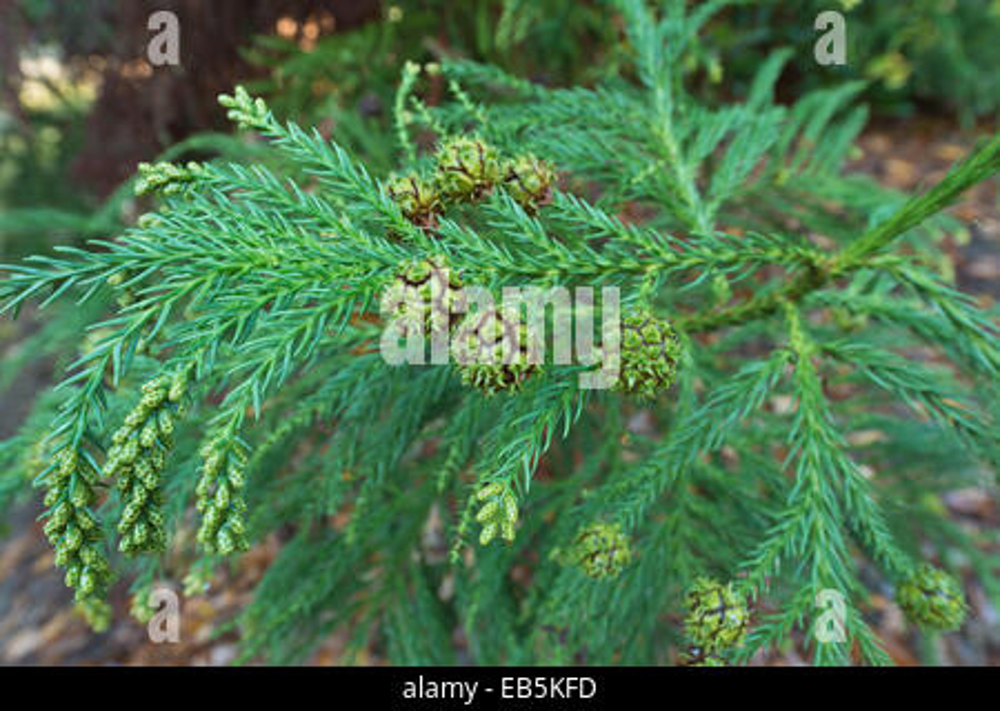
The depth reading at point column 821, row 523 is 0.22 metres.
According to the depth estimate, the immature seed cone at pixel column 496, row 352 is 0.16 metres from the camera.
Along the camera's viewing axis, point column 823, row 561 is 0.22 metres out.
